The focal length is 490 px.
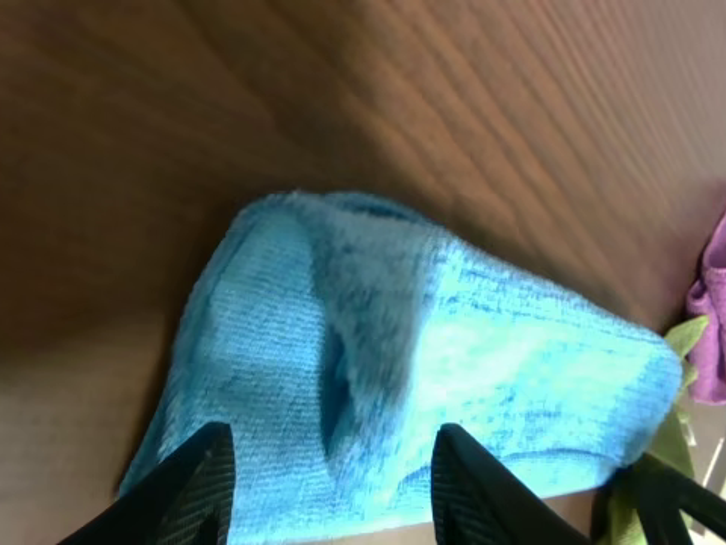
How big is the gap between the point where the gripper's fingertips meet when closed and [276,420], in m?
0.038

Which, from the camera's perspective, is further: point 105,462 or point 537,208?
point 537,208

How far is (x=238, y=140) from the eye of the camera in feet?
0.378

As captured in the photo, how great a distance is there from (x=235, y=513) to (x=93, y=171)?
9.2cm

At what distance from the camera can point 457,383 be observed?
0.571 feet

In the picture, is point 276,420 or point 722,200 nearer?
point 276,420

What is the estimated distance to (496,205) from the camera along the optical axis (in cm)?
19.9

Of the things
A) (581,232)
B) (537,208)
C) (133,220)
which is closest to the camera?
(133,220)

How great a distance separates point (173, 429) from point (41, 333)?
37 mm

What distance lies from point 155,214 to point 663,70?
0.286 meters

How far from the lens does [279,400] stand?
128mm

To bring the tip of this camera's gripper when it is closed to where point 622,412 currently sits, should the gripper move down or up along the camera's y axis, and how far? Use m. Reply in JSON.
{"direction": "down", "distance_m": 0.043}

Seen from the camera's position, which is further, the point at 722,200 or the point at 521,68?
the point at 722,200

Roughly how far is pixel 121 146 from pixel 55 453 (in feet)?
0.228

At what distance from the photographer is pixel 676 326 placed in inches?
16.41

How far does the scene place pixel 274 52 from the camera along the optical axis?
0.116 m

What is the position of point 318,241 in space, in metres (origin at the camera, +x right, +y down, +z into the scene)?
(-0.011, -0.008, 0.120)

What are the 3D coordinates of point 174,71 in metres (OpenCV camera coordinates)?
(-0.040, -0.043, 0.101)

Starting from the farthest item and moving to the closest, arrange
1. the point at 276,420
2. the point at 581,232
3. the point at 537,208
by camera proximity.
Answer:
the point at 581,232 > the point at 537,208 > the point at 276,420

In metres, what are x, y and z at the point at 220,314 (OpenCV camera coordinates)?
(-0.034, 0.010, 0.114)

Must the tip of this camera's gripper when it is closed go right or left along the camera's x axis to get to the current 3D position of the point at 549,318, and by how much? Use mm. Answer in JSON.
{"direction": "right", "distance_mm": 77}

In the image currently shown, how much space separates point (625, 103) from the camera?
10.03 inches

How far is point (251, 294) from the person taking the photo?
11.7 cm

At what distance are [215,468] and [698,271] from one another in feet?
1.560

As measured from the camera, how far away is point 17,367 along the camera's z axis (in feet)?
0.310

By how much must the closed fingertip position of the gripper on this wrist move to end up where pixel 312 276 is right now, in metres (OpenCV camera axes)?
(-0.005, -0.033, 0.030)

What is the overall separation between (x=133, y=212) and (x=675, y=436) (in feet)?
1.263
